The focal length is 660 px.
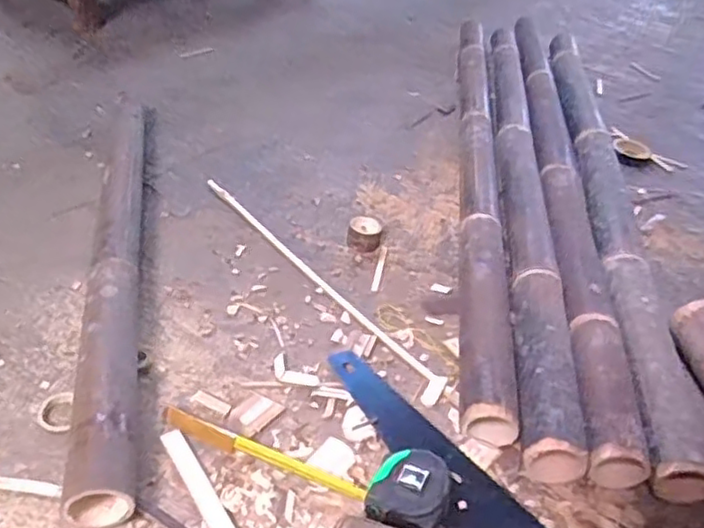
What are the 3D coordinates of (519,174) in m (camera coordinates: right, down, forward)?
(0.300, -0.160, 1.192)

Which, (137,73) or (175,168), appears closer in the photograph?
(175,168)

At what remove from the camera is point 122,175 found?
1.05 metres

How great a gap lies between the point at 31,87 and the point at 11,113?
0.11 meters

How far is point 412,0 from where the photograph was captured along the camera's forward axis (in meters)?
1.95

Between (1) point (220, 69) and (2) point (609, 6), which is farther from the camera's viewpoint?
(2) point (609, 6)

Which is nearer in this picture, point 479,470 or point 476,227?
point 479,470

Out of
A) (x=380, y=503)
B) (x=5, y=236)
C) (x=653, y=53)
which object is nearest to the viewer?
(x=380, y=503)

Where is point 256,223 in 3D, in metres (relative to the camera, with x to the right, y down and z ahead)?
(-0.156, -0.066, 1.078)

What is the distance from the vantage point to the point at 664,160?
143.4cm

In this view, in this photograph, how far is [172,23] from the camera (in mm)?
1691

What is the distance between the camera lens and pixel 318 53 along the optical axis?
1646 millimetres

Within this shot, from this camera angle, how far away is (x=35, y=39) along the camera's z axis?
155.0 centimetres

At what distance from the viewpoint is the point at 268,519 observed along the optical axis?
0.66m

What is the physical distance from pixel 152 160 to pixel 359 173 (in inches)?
14.90

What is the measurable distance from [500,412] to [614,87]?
1.33 metres

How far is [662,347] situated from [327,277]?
465 millimetres

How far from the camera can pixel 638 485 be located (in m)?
0.73

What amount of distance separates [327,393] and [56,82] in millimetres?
1007

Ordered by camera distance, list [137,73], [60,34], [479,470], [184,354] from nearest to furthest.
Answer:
[479,470]
[184,354]
[137,73]
[60,34]

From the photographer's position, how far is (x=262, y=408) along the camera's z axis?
0.77m

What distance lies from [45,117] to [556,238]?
3.217ft

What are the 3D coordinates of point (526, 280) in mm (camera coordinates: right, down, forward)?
(245, 23, 933)
